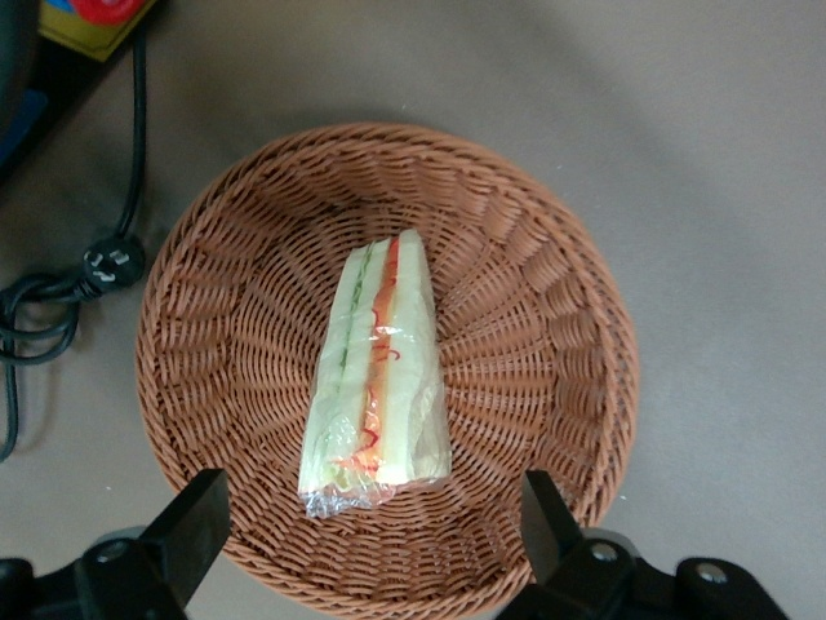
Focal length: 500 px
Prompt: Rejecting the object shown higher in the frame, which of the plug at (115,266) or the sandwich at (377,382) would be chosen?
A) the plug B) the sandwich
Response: B

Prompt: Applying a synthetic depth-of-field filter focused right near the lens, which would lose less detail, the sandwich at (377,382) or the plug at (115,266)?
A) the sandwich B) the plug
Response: A

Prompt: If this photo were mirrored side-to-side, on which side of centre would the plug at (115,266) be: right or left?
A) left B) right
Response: B

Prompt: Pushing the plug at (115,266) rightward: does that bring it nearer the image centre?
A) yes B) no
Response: A

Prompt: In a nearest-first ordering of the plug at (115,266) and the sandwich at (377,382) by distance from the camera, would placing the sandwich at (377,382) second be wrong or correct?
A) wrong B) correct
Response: A

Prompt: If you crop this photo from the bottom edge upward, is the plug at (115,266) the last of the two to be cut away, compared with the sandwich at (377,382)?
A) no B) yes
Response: B

